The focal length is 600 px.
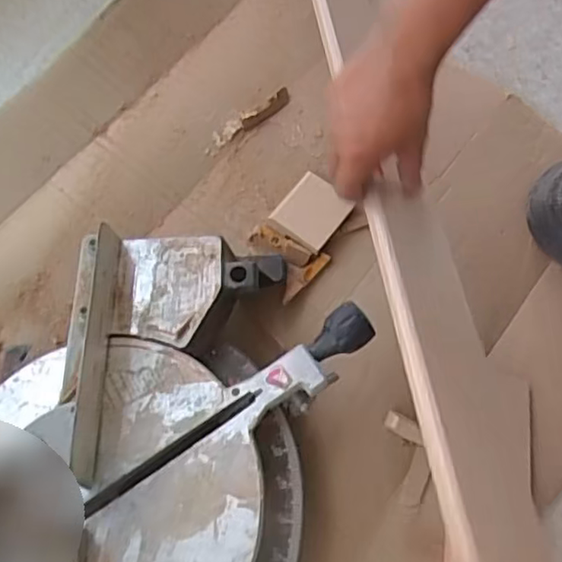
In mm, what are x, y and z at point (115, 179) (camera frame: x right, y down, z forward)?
(-180, -113, 656)

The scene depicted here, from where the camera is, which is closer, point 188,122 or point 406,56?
point 406,56

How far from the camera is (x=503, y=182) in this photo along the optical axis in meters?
0.620

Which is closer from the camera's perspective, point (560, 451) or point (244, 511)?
point (244, 511)

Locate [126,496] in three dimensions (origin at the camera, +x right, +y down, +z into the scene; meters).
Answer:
(-0.117, 0.162, 0.491)

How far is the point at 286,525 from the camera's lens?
0.503 meters

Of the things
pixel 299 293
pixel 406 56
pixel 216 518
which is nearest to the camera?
pixel 406 56

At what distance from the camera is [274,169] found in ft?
2.160

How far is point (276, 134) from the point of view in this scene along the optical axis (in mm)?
672

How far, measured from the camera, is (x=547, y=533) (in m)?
0.523

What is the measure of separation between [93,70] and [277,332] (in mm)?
379

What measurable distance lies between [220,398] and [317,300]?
0.151 m

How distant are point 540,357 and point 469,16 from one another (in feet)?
1.080

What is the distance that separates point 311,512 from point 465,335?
0.210m

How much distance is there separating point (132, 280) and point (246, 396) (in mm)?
150

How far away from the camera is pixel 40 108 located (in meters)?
0.671

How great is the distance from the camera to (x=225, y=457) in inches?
19.52

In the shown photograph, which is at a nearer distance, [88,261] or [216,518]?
[216,518]

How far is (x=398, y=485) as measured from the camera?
0.547 metres

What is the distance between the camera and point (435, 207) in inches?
23.85

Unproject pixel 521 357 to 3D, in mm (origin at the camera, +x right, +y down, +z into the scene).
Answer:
(228, 71, 571)

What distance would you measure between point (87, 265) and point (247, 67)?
12.42 inches

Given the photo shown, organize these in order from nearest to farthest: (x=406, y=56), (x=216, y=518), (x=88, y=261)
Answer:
(x=406, y=56), (x=216, y=518), (x=88, y=261)
